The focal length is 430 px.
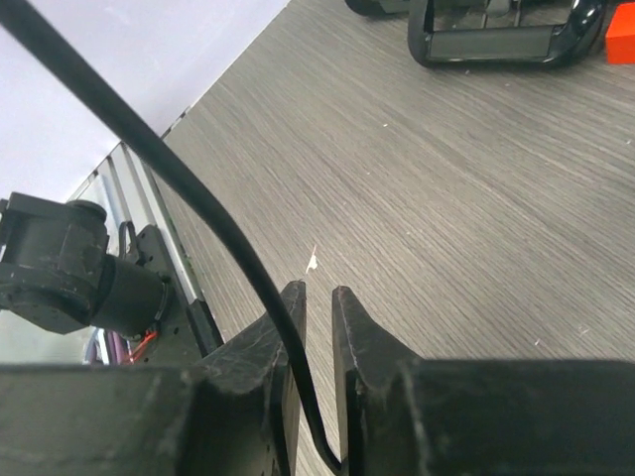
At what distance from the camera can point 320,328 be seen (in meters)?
0.305

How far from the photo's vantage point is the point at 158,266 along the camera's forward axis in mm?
426

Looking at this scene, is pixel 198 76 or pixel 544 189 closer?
pixel 544 189

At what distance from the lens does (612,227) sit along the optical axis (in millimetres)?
229

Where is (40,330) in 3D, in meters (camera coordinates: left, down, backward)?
(0.337, 0.113, -0.522)

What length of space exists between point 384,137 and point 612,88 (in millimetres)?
155

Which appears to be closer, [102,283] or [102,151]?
[102,283]

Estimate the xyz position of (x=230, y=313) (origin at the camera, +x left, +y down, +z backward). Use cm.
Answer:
(7.2, 6.4, -36.1)

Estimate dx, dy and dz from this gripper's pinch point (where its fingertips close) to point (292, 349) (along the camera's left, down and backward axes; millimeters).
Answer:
(5, 5, 55)

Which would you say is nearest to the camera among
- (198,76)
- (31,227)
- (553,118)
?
(553,118)

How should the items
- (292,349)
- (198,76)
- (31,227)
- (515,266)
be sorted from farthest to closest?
1. (198,76)
2. (31,227)
3. (515,266)
4. (292,349)

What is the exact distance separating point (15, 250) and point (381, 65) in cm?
32.3

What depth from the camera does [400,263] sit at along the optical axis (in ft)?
0.960

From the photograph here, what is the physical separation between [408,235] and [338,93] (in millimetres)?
174

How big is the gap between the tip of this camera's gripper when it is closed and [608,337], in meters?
0.161

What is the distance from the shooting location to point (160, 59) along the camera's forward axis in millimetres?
575

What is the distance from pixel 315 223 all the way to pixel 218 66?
0.374 meters

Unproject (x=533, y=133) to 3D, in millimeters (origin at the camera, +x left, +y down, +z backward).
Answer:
(-141, -68, -277)

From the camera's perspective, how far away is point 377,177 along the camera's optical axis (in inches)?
13.15

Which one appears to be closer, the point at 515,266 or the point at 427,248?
the point at 515,266

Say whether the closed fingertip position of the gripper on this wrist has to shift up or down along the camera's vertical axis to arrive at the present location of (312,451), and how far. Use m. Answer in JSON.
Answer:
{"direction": "down", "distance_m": 0.116}

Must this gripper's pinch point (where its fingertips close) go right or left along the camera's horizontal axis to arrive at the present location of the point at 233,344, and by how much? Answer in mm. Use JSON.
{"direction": "left", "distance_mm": 17}

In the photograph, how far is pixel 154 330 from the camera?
0.380m

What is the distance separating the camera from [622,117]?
0.250 meters

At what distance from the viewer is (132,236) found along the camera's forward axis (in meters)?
0.463

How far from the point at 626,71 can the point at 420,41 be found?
0.143 metres

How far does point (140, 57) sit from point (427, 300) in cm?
50.1
